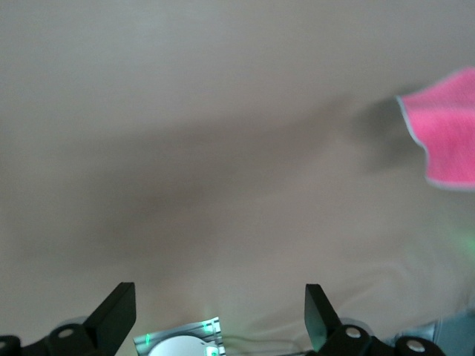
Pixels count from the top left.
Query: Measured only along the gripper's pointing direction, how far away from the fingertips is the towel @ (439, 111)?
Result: 27.6 centimetres.
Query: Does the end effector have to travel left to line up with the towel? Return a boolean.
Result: False
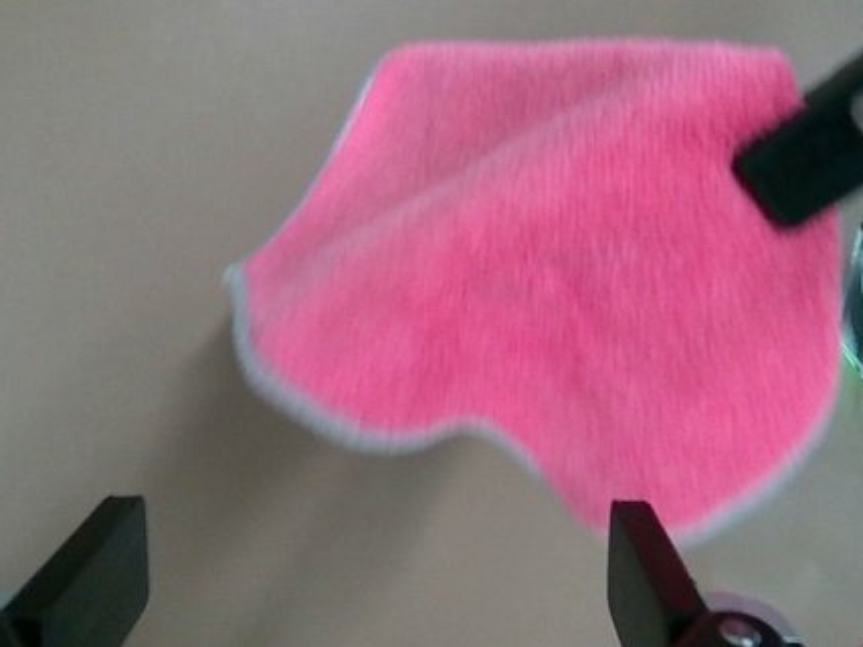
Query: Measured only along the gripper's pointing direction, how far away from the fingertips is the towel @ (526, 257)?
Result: 9.7 centimetres.
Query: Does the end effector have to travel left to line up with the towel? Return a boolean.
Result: False
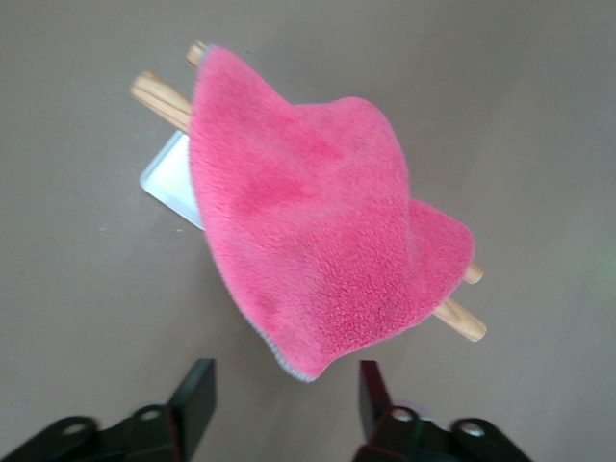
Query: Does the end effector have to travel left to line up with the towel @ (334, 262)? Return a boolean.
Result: False
